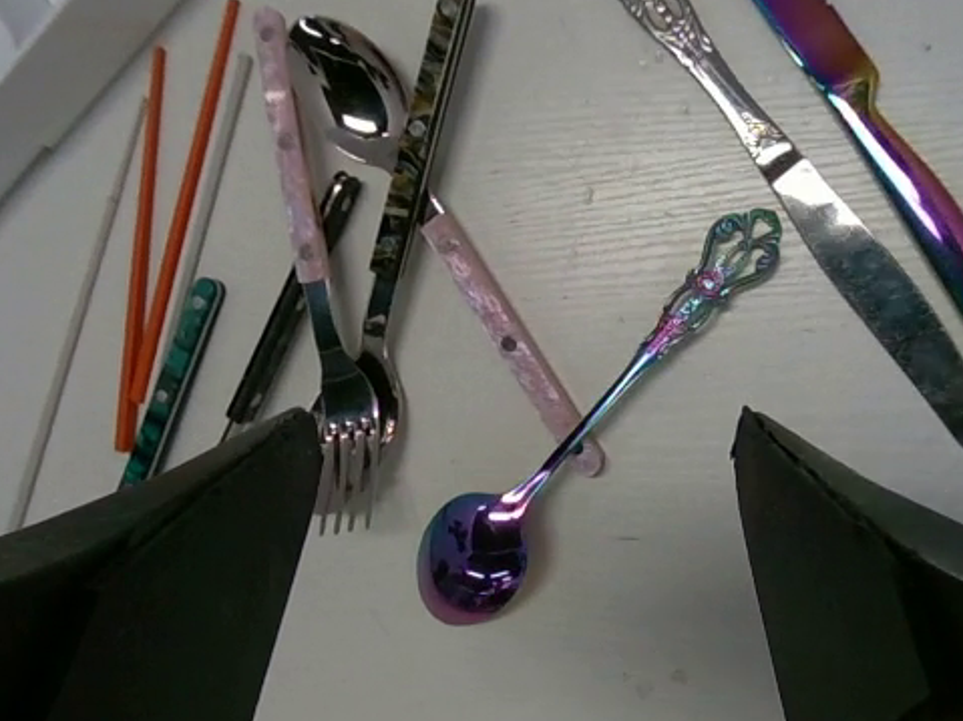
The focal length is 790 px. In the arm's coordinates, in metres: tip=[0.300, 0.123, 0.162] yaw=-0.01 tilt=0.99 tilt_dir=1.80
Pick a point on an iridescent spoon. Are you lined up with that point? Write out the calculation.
Iridescent spoon: at (580, 432)
Where the gripper would land if it went straight down: (676, 411)
Error right in the picture ≈ -0.035 m
Error up in the picture ≈ -0.008 m
Picture right, in the arm's axes = (cos(yaw), sin(yaw)) = (cos(-0.01), sin(-0.01)) = (1.000, -0.010)
Picture up, in the arm's axes = (-sin(yaw), cos(yaw)) = (0.010, 1.000)
Move = error right · picture right + error up · picture up = -0.035 · (1.000, -0.010) + (-0.008) · (0.010, 1.000) = (-0.035, -0.008) m
New position = tip + move = (0.300, 0.123) + (-0.035, -0.008) = (0.265, 0.115) m
Distance to move = √((-0.035)² + (-0.008)²) = 0.036 m
Lined up (within 0.02 m)? 0.036 ≥ 0.02, so no
